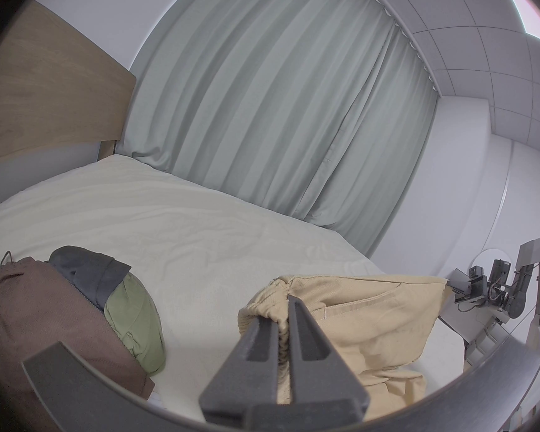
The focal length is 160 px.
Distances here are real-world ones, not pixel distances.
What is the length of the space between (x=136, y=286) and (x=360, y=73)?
6.007 feet

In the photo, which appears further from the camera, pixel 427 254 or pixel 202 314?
pixel 427 254

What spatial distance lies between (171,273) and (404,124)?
2.240 m

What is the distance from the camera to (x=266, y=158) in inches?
43.58

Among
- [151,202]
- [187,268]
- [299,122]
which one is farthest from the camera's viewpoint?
[299,122]

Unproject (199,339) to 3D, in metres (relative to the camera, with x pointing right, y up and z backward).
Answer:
(-0.120, -0.205, -0.221)

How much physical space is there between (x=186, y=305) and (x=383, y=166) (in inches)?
74.12

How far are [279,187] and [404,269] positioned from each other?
1728mm

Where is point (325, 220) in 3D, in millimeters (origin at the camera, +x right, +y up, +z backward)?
(508, -46, -1456)

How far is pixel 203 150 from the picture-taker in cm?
97.1

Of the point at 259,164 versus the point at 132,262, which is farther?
the point at 259,164

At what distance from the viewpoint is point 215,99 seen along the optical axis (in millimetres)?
840

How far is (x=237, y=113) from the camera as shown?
90.4 cm

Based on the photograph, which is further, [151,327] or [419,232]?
[419,232]

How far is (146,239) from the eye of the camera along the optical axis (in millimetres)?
362

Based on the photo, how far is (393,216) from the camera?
1.747m

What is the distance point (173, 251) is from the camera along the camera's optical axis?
379 millimetres

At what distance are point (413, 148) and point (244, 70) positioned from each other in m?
2.000

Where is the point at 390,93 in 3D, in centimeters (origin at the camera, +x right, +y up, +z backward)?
(115.2, 119.8, -108.5)

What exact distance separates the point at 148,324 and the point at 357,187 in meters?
1.640

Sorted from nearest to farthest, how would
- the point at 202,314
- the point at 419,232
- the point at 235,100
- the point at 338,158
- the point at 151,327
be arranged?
the point at 151,327
the point at 202,314
the point at 235,100
the point at 338,158
the point at 419,232

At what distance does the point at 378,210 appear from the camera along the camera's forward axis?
164.2 centimetres

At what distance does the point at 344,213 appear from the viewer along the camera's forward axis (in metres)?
1.495
